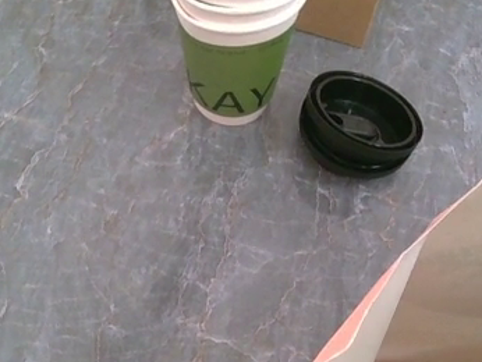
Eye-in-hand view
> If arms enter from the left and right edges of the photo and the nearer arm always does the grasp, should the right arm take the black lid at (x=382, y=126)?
yes
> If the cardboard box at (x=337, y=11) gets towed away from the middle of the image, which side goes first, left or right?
right
